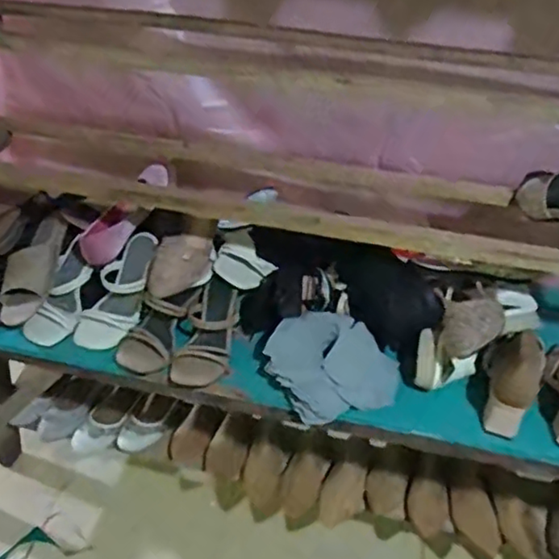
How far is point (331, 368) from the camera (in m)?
0.959
